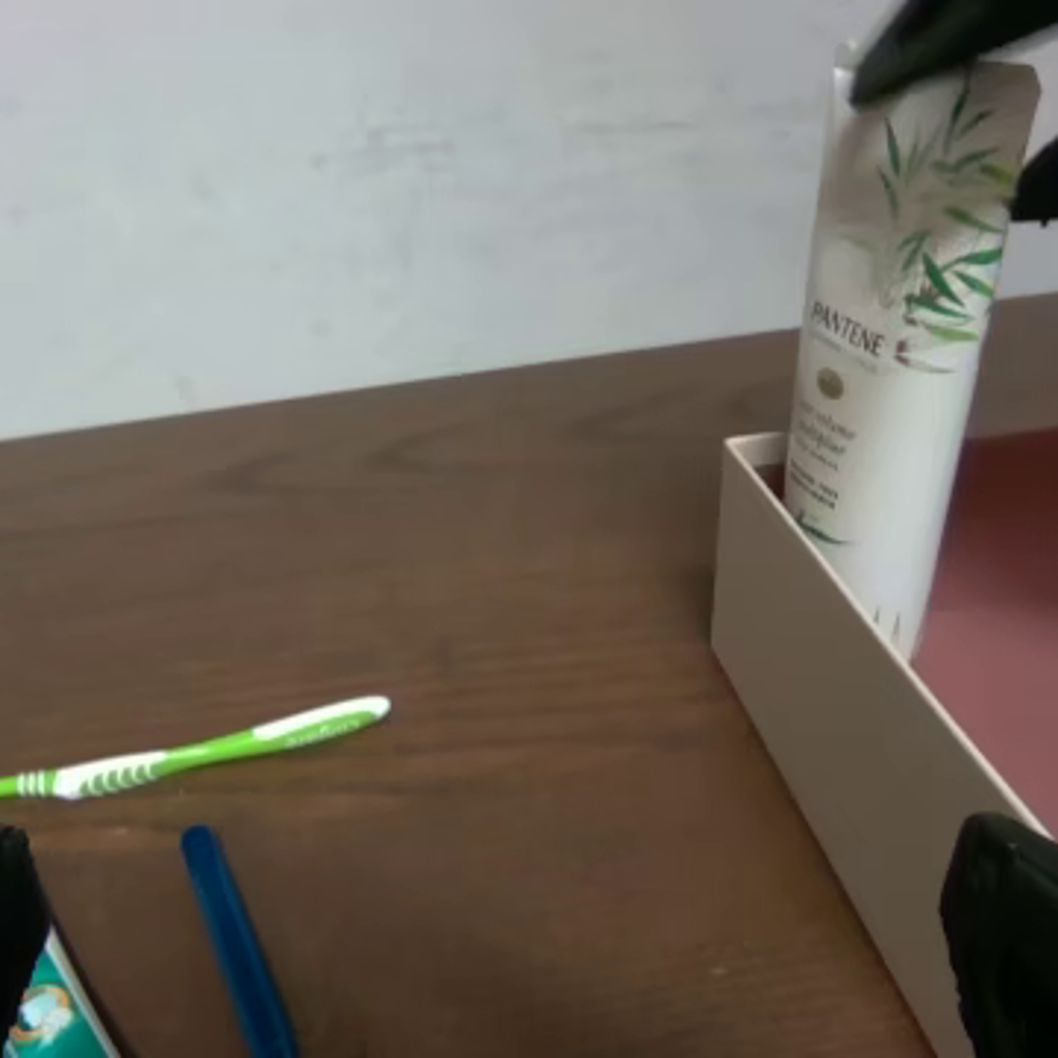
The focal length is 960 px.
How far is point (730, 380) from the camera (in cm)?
58.8
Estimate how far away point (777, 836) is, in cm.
29.8
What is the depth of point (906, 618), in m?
0.30
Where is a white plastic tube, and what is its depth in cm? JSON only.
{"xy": [921, 163], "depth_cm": 23.2}
